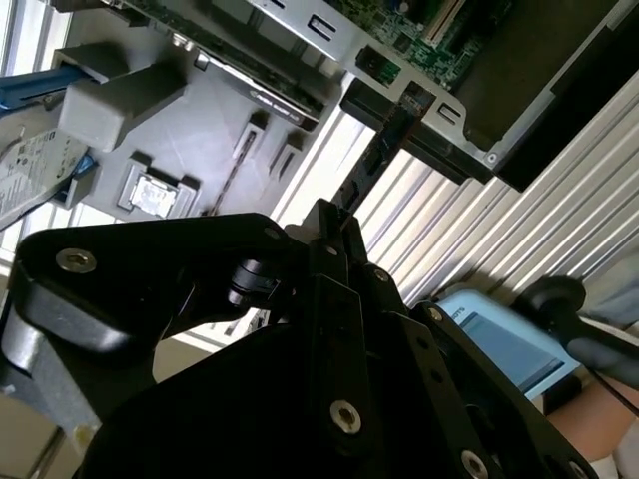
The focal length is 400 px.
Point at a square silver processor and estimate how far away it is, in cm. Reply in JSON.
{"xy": [154, 197], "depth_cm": 36.5}
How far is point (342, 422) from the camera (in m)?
0.061
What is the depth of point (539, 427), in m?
0.083
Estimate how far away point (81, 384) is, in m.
0.064
